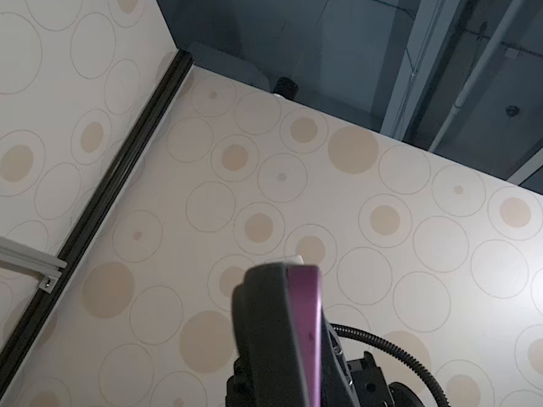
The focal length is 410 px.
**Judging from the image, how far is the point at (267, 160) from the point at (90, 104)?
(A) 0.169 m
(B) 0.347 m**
B

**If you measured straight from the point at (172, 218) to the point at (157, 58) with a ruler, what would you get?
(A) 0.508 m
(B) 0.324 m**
B

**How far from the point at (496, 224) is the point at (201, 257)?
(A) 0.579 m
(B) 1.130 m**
A

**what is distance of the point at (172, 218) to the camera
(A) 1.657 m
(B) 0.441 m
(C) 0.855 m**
C

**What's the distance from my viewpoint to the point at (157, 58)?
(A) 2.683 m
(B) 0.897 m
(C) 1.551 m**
B

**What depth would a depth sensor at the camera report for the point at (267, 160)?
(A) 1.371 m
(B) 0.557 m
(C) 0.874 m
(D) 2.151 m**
C

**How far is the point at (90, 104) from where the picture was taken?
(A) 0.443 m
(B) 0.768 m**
B

